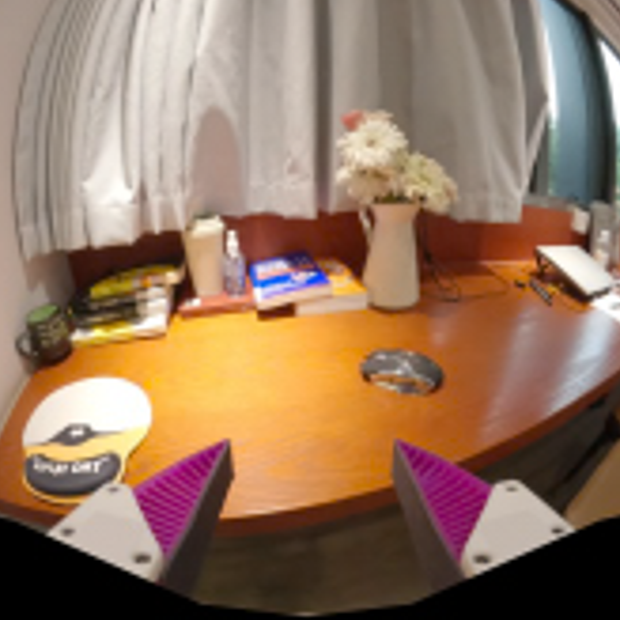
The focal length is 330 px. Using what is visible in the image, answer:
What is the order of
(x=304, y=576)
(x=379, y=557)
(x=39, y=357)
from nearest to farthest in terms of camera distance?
(x=39, y=357) → (x=304, y=576) → (x=379, y=557)

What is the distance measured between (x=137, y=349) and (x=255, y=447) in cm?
32.8

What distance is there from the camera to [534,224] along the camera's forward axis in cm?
95.1

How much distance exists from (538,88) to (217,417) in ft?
4.13

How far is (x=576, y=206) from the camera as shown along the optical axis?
0.96m

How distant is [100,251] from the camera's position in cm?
69.0

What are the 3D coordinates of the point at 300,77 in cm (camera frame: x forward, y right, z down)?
(50.6, -1.6, -43.6)

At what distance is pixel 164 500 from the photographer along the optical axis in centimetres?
9.2

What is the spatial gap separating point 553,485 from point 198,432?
5.284ft

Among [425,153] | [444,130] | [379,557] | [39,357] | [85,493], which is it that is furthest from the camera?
[379,557]

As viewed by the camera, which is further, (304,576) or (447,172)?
(304,576)

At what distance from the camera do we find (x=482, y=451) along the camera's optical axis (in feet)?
1.12

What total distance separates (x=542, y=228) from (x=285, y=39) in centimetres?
104.9

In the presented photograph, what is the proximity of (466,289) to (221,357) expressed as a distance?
608mm

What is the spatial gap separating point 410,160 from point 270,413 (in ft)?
1.59

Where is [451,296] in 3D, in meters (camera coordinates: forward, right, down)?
(0.730, 0.334, -0.032)

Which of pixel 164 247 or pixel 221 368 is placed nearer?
pixel 221 368

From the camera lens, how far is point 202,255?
2.108 feet

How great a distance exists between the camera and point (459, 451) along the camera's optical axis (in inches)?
13.53

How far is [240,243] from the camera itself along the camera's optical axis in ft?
2.54

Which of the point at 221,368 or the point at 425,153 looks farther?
the point at 425,153

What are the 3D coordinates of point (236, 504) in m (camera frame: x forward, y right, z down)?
(0.293, -0.076, 0.201)

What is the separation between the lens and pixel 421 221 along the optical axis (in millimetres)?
853
